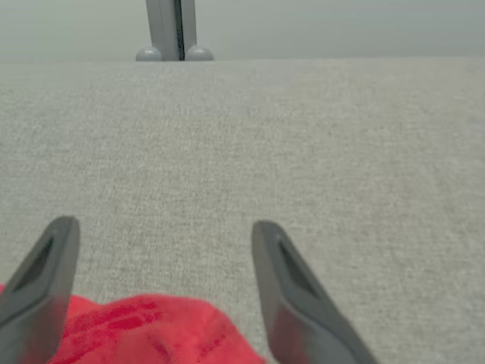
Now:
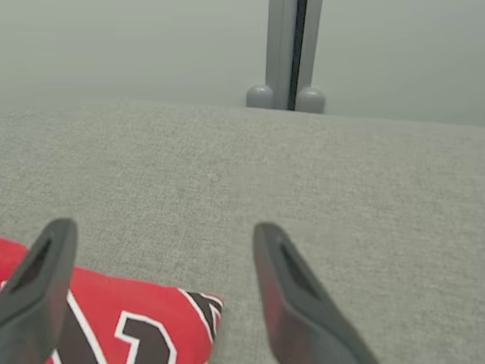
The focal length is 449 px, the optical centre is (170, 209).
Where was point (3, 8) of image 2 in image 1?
out of view
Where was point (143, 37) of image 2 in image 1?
[18, 5]
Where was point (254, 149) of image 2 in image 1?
[87, 96]
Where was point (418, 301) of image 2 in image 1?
[217, 225]
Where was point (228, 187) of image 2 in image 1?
[47, 135]
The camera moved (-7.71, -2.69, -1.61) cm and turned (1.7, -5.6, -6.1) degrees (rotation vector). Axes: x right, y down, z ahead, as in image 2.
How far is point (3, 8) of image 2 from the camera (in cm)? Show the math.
Match in image 1: out of view, so can't triangulate
Estimated depth: about 69.8 cm
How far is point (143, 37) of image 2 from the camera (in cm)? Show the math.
Match in image 1: (18, 5)
Lens distortion: small
Corrected for the turn = (18, 5) rotated by (-1.7, 5.6, 6.1) degrees = (88, 14)
Shift in x = 88 - 143 = -55 px
Pixels from centre = 88 - 170 = -82 px
Depth = (focal length * move right - pixels from centre * move ahead) / shift = (449 * (-7.71) - (-82) * (-1.61)) / (-55) = (-3461.79 - 132.02) / (-55) = -3593.81 / (-55) = 65.3 cm
